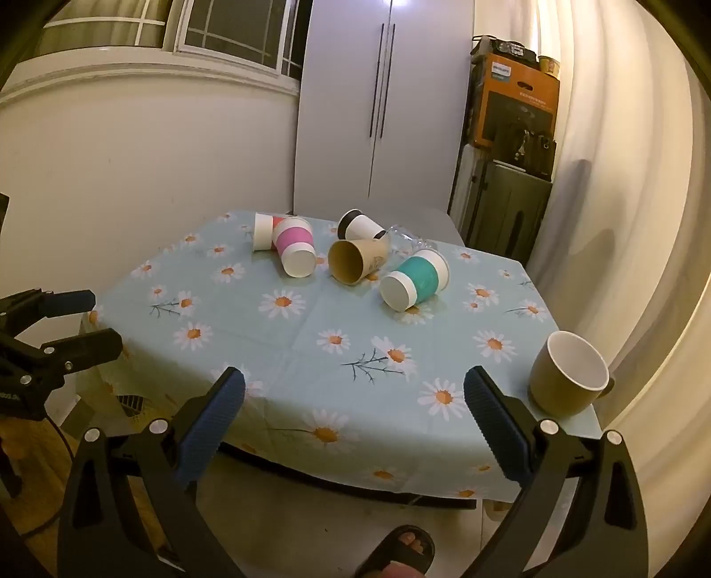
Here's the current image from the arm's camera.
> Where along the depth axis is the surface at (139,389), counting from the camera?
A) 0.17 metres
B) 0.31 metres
B
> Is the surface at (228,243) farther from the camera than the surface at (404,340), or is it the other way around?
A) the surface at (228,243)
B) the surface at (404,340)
A
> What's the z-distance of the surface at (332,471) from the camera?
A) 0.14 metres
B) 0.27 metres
B
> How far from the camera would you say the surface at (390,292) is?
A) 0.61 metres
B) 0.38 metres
B
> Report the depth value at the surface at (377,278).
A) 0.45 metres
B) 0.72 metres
A
